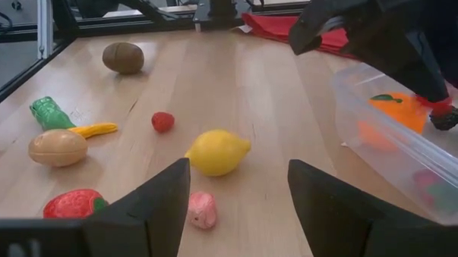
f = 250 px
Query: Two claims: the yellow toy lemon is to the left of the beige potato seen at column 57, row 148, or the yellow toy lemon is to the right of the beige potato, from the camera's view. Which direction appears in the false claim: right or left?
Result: Left.
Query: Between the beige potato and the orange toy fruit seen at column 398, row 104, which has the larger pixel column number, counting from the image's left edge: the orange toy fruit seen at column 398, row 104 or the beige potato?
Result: The orange toy fruit.
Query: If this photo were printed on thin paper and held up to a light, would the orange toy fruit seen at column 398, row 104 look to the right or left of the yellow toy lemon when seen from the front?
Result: Right.
